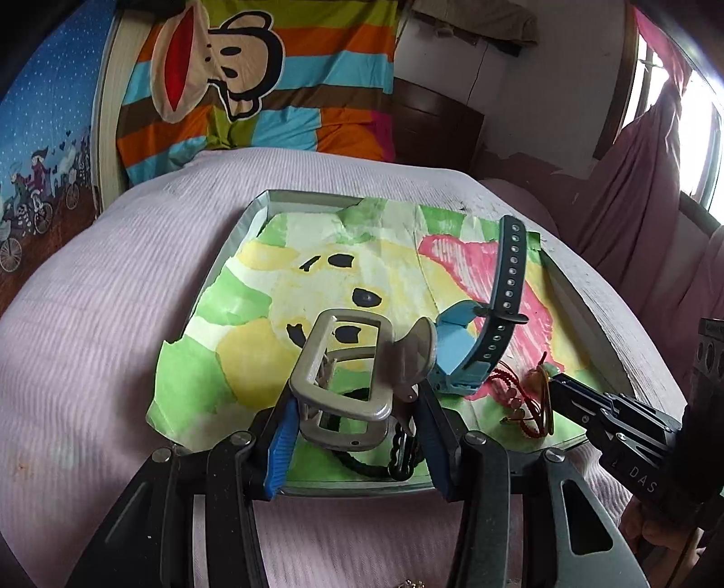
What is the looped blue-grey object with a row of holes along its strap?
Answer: It looks like a wristwatch or a similar wrist-worn band.
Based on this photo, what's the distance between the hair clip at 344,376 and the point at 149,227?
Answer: around 19.3 cm
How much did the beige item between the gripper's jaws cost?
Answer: The photo gives no way to tell what it cost.
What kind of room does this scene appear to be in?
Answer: It appears to be a bedroom.
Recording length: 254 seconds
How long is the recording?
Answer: The recording is 254 seconds long.
